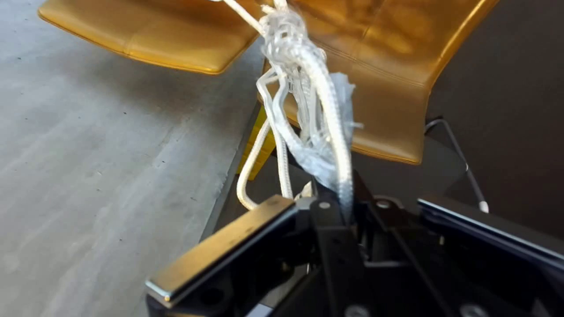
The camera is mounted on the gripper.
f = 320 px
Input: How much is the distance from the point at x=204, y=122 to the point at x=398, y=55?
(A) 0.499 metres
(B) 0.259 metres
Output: A
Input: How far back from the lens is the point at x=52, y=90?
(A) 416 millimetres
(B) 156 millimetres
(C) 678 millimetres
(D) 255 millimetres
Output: C
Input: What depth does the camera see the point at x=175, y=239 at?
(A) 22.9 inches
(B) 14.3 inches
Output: A
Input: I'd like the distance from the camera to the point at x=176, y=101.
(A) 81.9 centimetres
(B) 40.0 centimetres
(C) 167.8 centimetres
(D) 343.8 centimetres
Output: A
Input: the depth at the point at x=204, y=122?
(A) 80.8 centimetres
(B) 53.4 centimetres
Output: A
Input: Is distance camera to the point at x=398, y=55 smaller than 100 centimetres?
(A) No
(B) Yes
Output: B
